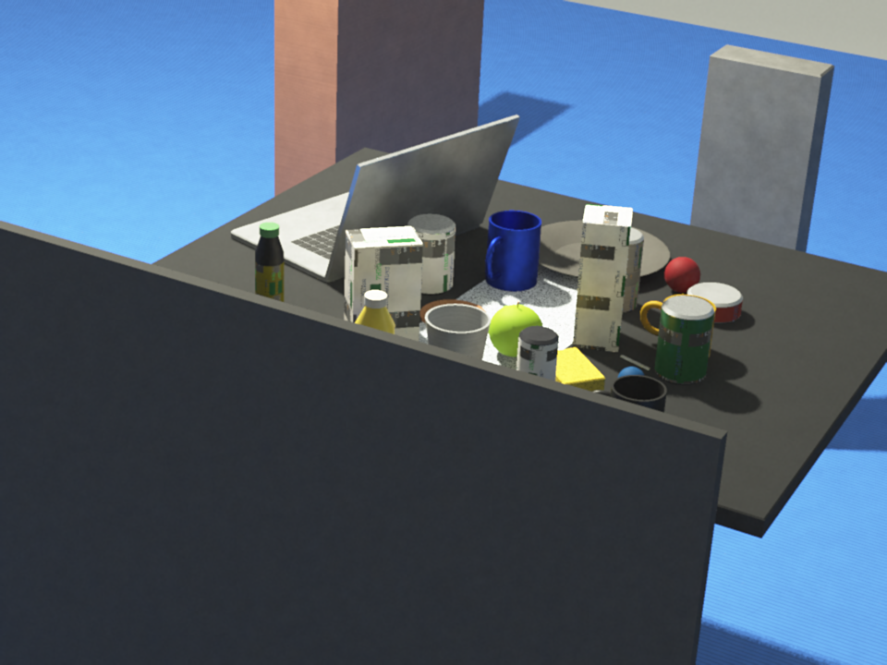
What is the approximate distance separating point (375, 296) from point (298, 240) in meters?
0.521

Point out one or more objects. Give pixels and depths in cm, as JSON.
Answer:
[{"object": "can", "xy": [435, 251], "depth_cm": 258.0}, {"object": "box", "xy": [601, 277], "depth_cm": 241.9}]

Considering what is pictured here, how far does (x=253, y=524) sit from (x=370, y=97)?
265.0 centimetres

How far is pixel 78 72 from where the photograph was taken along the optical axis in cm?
605.6

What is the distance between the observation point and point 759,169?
359.5cm

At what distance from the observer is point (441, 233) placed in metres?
2.570

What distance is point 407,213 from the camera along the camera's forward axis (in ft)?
8.776

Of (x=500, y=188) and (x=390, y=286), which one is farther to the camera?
(x=500, y=188)

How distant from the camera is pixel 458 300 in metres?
2.595

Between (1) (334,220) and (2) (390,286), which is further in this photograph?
(1) (334,220)

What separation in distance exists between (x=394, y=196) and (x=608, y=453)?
897mm

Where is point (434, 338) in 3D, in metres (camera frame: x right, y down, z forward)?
(-0.012, 0.008, 2.284)

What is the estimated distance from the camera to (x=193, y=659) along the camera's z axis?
2.295m

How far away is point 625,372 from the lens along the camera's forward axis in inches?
91.89

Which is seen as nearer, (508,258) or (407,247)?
(407,247)

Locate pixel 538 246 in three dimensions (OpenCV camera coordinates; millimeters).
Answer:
(149, -136, 2634)

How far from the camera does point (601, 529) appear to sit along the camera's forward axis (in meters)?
1.872

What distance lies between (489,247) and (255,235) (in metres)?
0.421
